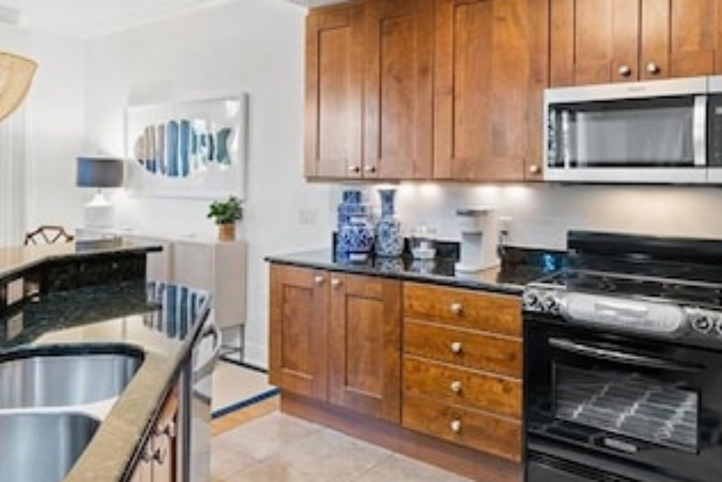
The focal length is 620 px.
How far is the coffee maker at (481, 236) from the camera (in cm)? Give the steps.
Endpoints: (478, 207), (478, 272)
True span ~ 32.7 cm
Span in the image = 272 - 207 = 65 px
Depth = focal length * true span / span in the image = 620 * 32.7 / 65 = 311.9 cm
